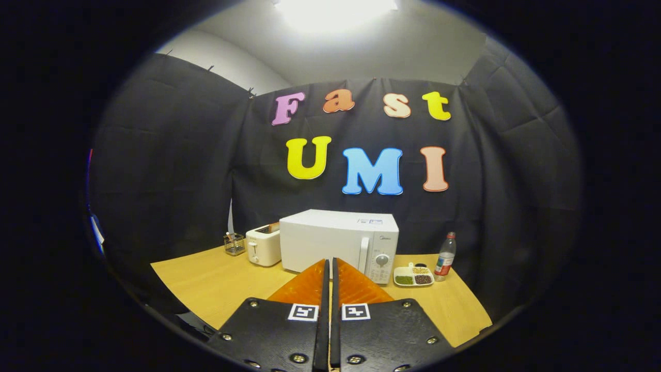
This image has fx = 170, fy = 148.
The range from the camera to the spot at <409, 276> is 20.4 inches.
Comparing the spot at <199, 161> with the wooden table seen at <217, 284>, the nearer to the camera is the wooden table seen at <217, 284>.
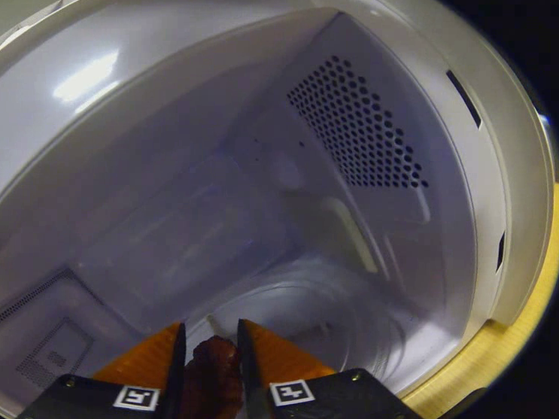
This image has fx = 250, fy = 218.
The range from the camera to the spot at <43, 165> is 2.2 inches.
